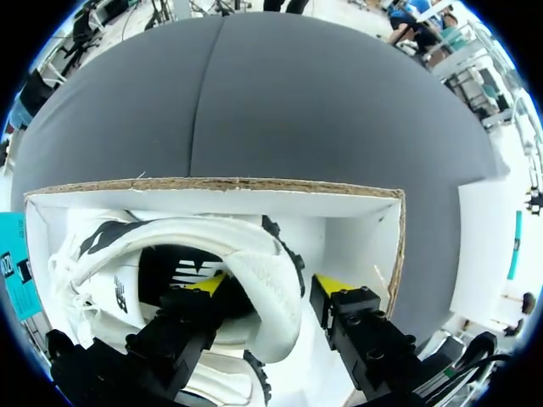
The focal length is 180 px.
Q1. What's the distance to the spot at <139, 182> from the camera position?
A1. Approximately 0.06 m.

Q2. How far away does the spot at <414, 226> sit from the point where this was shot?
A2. Approximately 0.19 m.

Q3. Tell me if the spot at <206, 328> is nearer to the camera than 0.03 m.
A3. No.

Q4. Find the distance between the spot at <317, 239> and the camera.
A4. Approximately 0.17 m.

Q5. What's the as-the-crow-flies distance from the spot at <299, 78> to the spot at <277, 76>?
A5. Approximately 0.03 m.

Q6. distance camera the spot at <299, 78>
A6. Approximately 0.18 m.

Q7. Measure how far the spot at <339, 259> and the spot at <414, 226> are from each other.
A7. Approximately 0.16 m.

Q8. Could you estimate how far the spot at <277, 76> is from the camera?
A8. Approximately 0.17 m.

